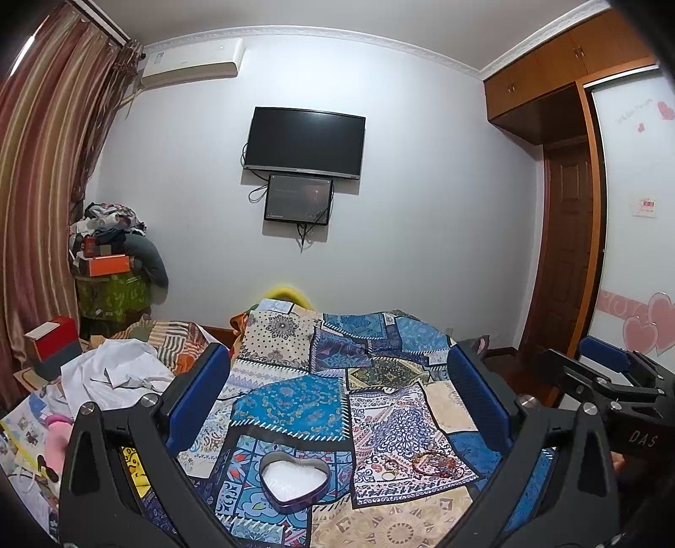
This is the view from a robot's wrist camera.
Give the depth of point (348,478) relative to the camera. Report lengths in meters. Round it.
~0.3 meters
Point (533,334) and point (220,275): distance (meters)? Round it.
~2.6 meters
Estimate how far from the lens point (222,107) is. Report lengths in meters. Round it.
~1.4 meters
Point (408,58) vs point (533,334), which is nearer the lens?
Point (408,58)
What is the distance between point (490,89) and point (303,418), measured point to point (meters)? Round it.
~2.5 meters
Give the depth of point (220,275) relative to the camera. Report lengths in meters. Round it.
~1.6 meters
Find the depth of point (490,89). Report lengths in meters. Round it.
~1.5 meters
